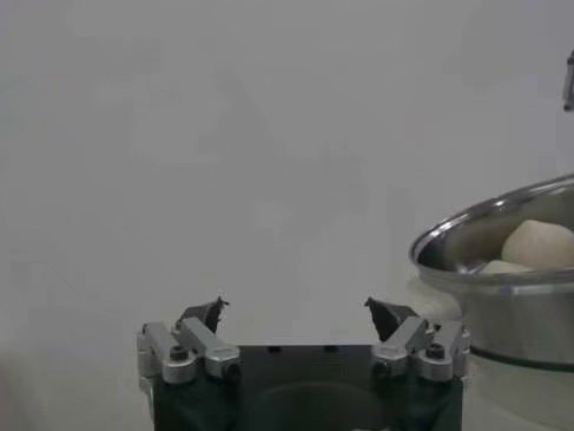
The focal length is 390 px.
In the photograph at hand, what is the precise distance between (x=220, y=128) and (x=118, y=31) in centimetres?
22.0

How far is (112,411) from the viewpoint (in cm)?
65.6

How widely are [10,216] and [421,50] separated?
0.72 metres

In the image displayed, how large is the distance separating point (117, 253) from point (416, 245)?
0.47m

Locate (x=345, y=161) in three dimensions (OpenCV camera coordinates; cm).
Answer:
(9.7, -9.0, 64.8)

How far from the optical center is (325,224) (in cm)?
65.7

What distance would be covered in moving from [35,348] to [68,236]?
0.654 ft

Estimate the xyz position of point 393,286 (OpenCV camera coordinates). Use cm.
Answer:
(18.3, 12.2, 67.5)

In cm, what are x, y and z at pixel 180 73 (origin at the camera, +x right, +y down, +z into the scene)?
(-17.0, -22.6, 61.6)

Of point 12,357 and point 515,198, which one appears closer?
point 515,198

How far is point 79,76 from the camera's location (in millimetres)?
604

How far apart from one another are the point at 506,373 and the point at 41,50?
0.74 m

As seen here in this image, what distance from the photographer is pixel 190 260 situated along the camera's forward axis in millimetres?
645

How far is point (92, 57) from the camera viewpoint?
0.60m

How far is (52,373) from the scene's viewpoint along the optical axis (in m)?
0.64

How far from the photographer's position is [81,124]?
610mm

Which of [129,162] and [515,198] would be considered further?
[129,162]

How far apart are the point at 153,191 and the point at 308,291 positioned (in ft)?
1.01

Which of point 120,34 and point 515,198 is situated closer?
point 515,198

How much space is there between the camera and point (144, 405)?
660 mm

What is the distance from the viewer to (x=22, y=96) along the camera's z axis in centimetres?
59.8
